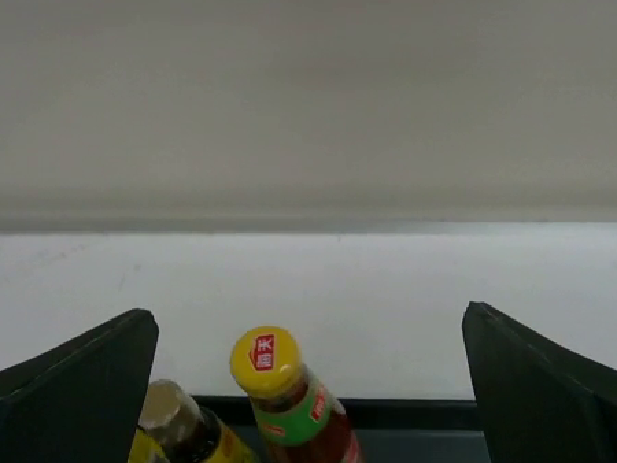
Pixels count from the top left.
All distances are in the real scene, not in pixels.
The distance of pixel (447, 267) from pixel (258, 391) is about 11.3 inches.
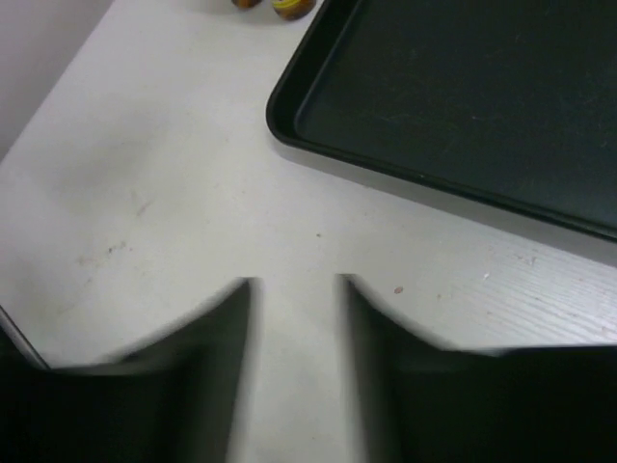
The distance of pixel (568, 227) from pixel (159, 116) is about 14.7 inches.
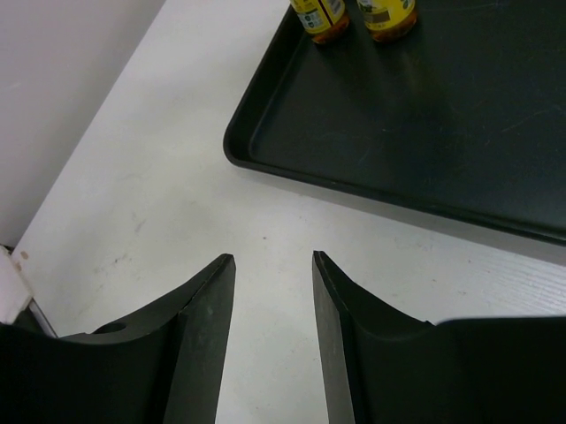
The distance of pixel (96, 140) from pixel (106, 193) is about 5.1 inches.
